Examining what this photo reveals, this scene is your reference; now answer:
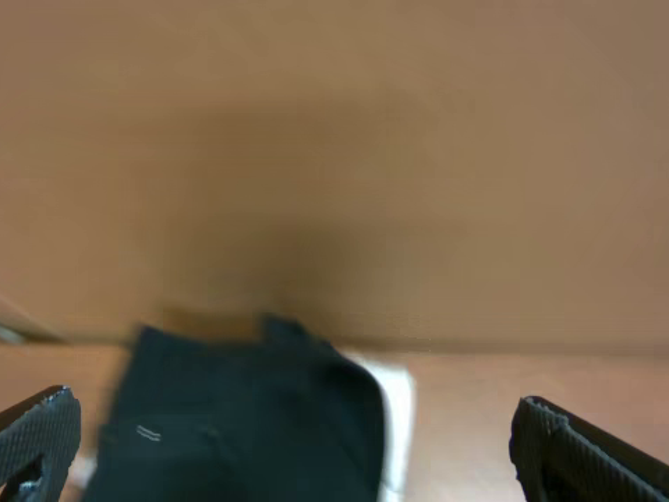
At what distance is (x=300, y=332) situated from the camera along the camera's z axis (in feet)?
1.466

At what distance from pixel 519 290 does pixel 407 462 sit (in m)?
0.207

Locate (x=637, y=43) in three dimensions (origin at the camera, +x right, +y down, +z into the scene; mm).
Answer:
(122, -84, 192)

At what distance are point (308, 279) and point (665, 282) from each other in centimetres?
26.7

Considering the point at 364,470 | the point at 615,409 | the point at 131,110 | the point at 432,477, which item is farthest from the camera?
the point at 615,409

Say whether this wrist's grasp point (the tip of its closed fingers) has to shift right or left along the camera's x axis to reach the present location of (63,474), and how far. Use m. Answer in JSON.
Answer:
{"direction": "left", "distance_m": 0.046}

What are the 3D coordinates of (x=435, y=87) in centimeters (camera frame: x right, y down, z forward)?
(4.6, -7.5, 21.1)

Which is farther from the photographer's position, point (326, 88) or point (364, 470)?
point (364, 470)

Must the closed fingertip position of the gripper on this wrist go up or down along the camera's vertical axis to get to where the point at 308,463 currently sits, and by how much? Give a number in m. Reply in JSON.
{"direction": "down", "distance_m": 0.117}

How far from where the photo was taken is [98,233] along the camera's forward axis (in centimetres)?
32.8

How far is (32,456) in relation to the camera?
0.075 meters

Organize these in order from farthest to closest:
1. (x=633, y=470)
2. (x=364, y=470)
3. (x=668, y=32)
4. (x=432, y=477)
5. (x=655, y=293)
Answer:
(x=432, y=477)
(x=655, y=293)
(x=364, y=470)
(x=668, y=32)
(x=633, y=470)

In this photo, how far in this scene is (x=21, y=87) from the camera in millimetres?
215

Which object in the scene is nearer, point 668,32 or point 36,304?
point 668,32

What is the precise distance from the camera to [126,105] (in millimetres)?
224

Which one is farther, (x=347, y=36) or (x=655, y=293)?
(x=655, y=293)

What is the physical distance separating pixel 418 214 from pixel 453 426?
276 mm

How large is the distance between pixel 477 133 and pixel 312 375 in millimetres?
215

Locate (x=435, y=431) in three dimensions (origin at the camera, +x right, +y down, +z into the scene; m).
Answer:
(0.101, 0.183, 0.467)

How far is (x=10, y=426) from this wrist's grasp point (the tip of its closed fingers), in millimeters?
51

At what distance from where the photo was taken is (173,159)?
25.7cm

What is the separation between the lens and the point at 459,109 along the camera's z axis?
0.728 feet

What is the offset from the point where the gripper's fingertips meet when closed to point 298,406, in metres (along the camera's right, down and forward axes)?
(-0.019, 0.083, 0.245)

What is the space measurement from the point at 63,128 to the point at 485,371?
0.454 meters

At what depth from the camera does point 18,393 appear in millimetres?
509

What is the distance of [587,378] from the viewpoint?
19.42 inches

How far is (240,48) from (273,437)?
10.35 inches
